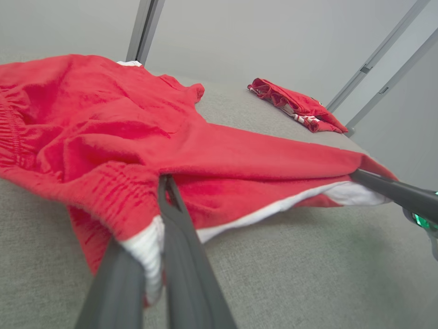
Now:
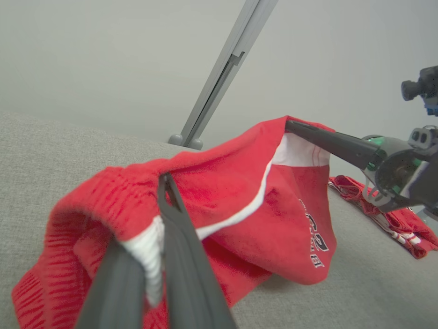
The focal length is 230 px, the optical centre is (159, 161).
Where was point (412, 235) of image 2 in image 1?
[312, 117]
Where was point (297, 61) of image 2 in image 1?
out of view
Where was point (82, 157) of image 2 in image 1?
[9, 61]
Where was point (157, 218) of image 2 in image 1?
on the gripper
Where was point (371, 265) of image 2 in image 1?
[268, 131]
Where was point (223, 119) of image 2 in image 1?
[166, 48]
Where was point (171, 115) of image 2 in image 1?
[113, 47]
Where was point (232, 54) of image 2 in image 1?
out of view
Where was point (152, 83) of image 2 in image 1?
[87, 13]
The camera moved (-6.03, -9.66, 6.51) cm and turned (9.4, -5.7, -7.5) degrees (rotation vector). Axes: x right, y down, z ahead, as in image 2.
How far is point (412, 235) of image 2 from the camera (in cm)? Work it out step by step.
Match in image 1: (312, 117)
Lens distortion: too large to triangulate
Depth by eye: about 36.6 cm
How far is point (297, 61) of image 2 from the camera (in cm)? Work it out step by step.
Match in image 1: out of view, so can't triangulate
Depth by eye: about 60.0 cm
